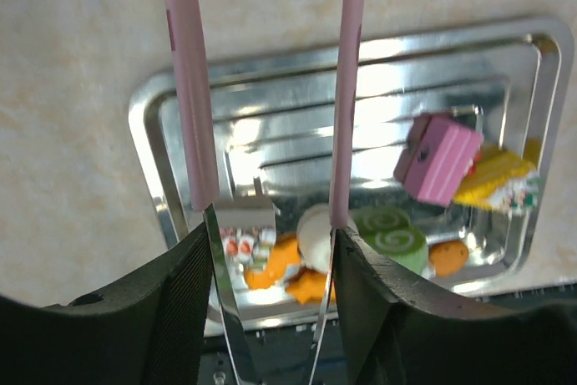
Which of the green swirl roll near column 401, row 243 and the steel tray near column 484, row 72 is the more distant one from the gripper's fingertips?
the steel tray
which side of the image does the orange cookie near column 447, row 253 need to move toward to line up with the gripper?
left
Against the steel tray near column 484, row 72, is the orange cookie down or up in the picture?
down
